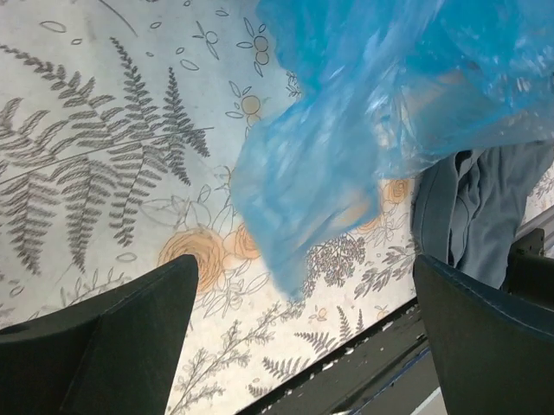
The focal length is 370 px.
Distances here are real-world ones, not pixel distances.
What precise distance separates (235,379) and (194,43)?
0.205 m

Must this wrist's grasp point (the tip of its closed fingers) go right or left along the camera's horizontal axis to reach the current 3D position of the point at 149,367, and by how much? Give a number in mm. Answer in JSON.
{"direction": "left", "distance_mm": 48}

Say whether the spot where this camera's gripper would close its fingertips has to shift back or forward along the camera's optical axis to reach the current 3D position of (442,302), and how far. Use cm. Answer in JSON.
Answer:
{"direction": "back", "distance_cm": 3.7}

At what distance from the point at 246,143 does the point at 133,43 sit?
7.7 centimetres

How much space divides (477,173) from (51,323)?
364 millimetres

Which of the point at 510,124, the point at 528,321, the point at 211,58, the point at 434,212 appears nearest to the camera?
the point at 528,321

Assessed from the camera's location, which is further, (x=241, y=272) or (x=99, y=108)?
(x=241, y=272)

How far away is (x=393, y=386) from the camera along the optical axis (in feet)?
1.142

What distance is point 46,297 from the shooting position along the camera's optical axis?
18.1cm

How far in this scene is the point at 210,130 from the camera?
0.703ft

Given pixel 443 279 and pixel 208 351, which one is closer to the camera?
pixel 443 279

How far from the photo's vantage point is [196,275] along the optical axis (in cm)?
15.1

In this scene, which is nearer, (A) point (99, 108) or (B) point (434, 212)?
(A) point (99, 108)

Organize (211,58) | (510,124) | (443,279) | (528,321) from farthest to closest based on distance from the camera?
(211,58) → (510,124) → (443,279) → (528,321)

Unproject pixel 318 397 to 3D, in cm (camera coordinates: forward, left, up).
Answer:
(29.3, -3.3, -15.2)

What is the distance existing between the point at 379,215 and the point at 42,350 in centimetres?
27.2

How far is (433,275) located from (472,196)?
264mm

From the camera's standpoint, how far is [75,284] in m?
0.187

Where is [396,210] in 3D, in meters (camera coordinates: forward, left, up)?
(0.319, -0.106, -0.003)

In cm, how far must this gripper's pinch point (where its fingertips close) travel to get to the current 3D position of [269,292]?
11.1

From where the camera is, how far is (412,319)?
1.164 ft

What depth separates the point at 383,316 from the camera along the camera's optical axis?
0.328 metres

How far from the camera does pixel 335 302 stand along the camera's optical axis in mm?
291

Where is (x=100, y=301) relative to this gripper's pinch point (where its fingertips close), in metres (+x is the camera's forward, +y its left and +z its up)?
(-0.051, 0.057, -0.003)

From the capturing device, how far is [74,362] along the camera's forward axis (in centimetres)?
7.5

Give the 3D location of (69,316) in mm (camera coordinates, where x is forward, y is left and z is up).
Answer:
(88, 47, -25)

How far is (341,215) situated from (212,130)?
11.4cm
